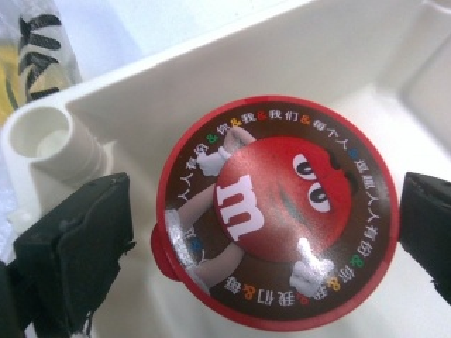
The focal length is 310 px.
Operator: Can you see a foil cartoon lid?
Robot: Yes.
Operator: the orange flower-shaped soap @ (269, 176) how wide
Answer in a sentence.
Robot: I'd need a view that shows the orange flower-shaped soap, and this one doesn't.
